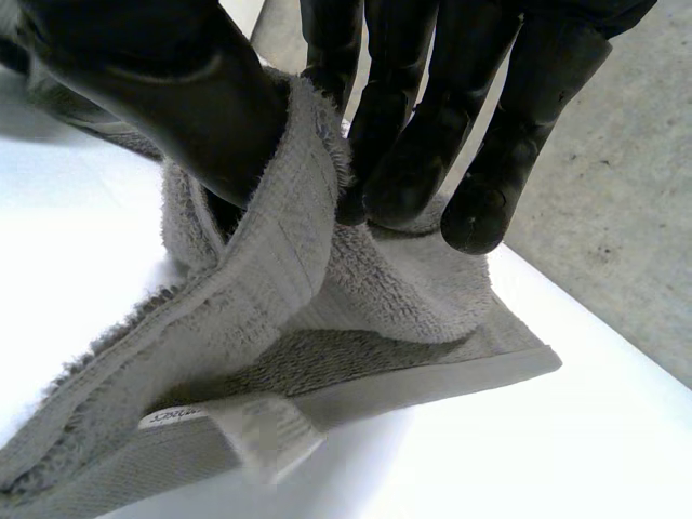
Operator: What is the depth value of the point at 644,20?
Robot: 52.0 cm.
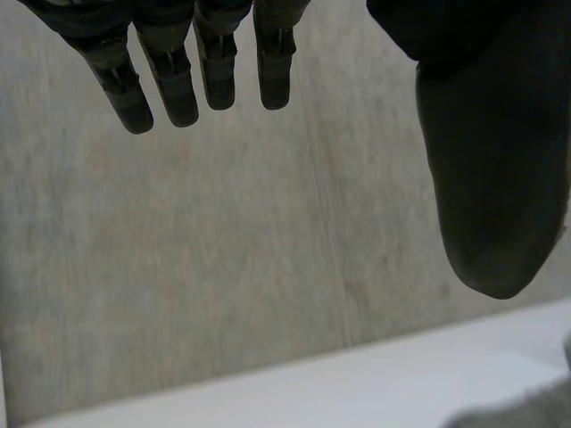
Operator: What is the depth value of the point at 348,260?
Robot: 66.4 cm.
